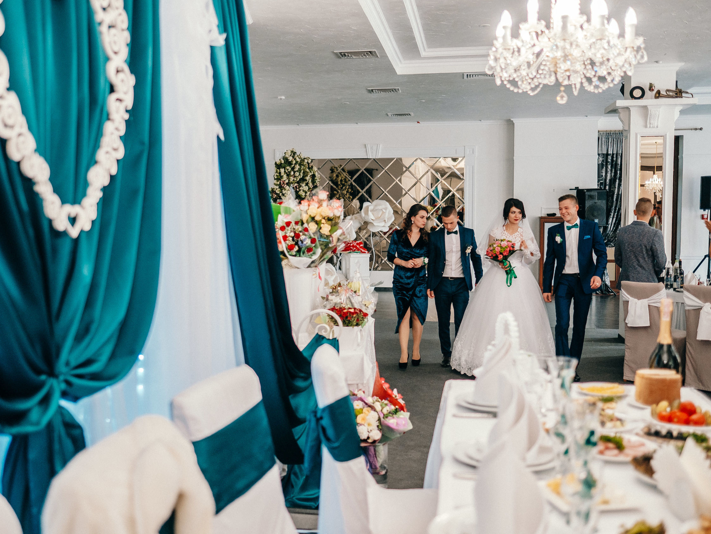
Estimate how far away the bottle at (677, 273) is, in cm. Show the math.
Endpoints: (678, 259), (677, 290)
Physical size ≈ 33.3 cm
Size in pixels = √((678 - 677)² + (290 - 259)²) = 31 px
Focal length ≈ 790 px
Distance from the camera = focal length · physical size / size in pixels = 790 · 33.3 / 31 = 848.6 cm
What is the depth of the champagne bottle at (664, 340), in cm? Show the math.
Endpoints: (670, 299), (658, 368)
Physical size ≈ 20.9 cm
Size in pixels = √((670 - 658)² + (368 - 299)²) = 70 px
Distance from the camera = focal length · physical size / size in pixels = 790 · 20.9 / 70 = 235.9 cm
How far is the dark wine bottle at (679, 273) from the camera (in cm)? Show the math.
Endpoints: (678, 259), (679, 290)
Physical size ≈ 31.9 cm
Size in pixels = √((679 - 678)² + (290 - 259)²) = 31 px
Distance from the camera = focal length · physical size / size in pixels = 790 · 31.9 / 31 = 812.9 cm
